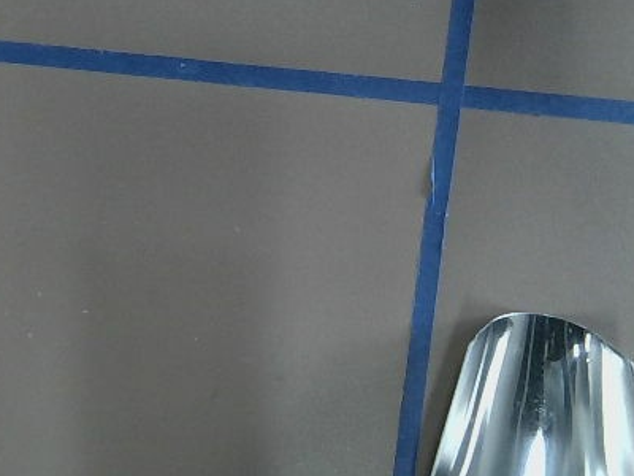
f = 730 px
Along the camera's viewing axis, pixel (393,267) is 33.9 centimetres out.
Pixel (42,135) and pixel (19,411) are 13.3 centimetres apart.
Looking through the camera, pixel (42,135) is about 34.0 centimetres away.
